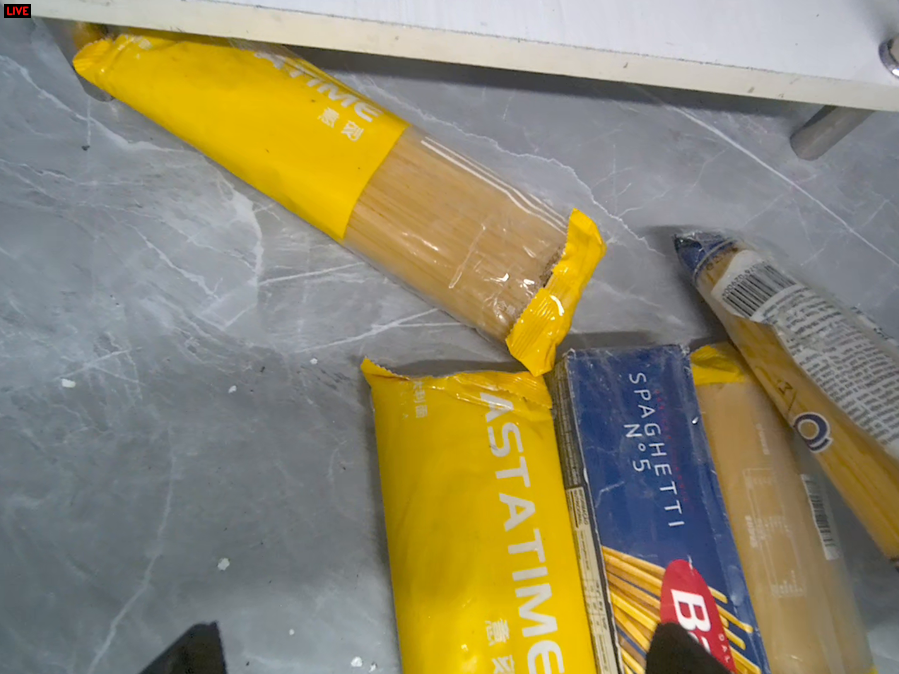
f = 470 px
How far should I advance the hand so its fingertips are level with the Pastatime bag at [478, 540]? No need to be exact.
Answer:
~9 cm
